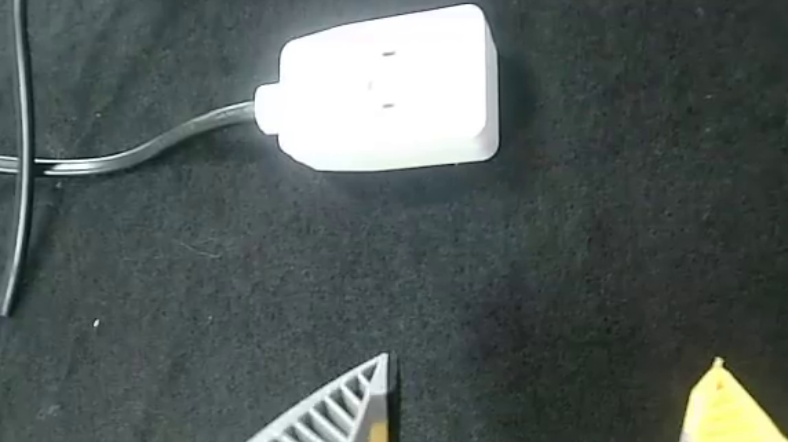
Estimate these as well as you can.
Ignore everything else; how wide is the outlet socket seen at [386, 87]?
[a] 2.9 cm
[b] 4.4 cm
[a] 2.9 cm
what length is the outlet socket seen at [386, 87]
[a] 3.2 cm
[b] 2.0 cm
[c] 5.0 cm
[d] 7.8 cm
[c] 5.0 cm
